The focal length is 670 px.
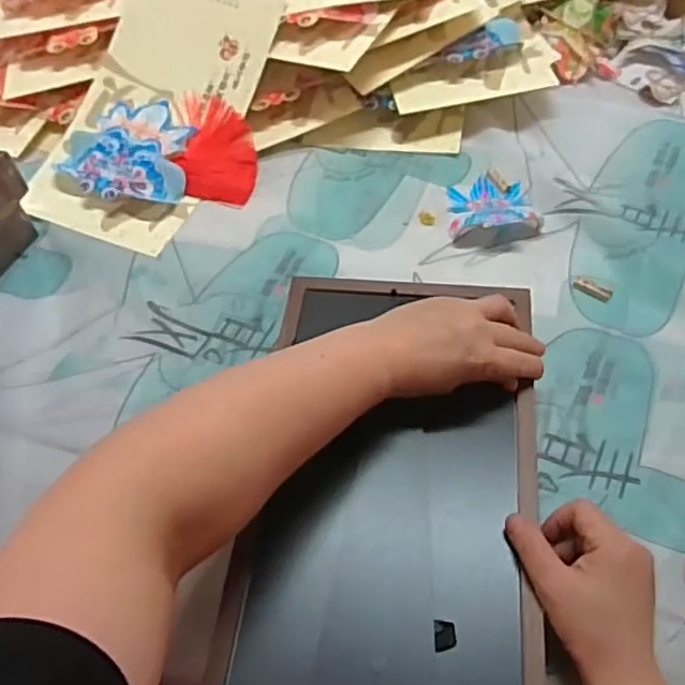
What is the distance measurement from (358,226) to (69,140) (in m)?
0.323

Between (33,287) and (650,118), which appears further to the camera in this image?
(650,118)

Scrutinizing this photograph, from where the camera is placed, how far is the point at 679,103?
2.494 feet

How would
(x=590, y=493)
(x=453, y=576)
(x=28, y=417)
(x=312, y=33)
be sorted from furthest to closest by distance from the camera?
(x=312, y=33) > (x=28, y=417) > (x=590, y=493) > (x=453, y=576)

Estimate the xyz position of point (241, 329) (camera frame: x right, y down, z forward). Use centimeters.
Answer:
(-8.9, -1.1, 60.2)

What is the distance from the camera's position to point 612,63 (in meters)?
0.809

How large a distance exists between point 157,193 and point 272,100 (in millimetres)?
164

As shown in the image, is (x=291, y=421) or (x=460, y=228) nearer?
(x=291, y=421)

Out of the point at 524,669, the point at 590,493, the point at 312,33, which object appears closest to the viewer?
the point at 524,669

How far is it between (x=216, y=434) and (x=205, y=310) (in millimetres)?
277

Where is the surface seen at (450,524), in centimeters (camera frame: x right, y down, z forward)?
(7.3, 12.2, 44.1)

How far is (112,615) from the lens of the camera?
278 millimetres

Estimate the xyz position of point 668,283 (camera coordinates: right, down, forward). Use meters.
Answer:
(0.291, -0.053, 0.585)

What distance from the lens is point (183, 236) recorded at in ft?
2.222

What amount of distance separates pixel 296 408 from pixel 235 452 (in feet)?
0.156

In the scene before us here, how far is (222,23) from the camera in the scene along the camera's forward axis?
74.1 centimetres

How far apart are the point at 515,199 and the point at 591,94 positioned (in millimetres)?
210

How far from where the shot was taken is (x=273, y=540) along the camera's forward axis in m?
0.438

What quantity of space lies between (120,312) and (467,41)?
1.538ft

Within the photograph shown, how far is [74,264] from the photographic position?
66.2cm

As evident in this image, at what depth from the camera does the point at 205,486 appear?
347 mm

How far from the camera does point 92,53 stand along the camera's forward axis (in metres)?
0.790

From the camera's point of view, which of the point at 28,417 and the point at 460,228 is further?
the point at 460,228
